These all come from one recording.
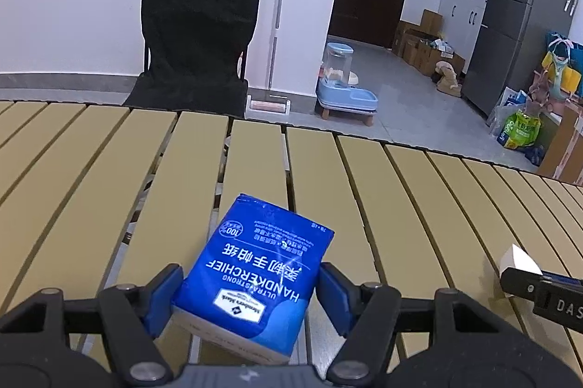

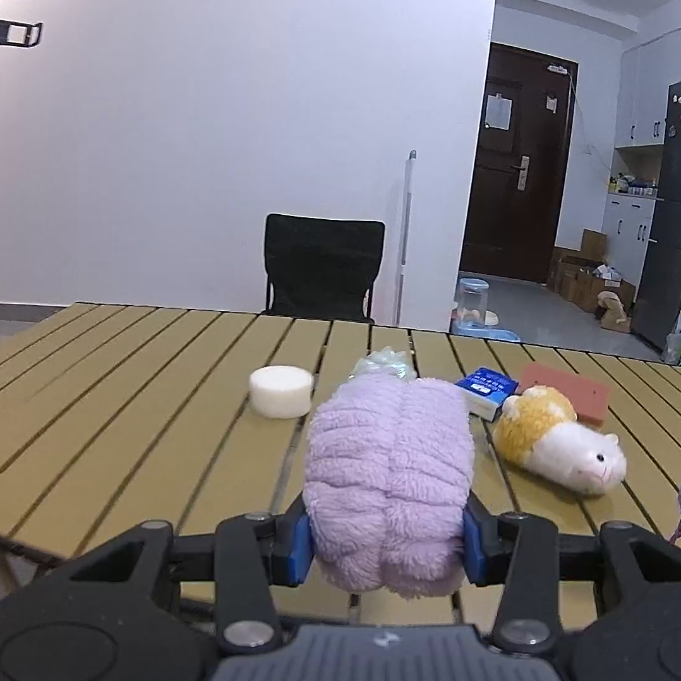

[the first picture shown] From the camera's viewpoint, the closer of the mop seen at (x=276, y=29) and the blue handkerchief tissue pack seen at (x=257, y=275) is the blue handkerchief tissue pack.
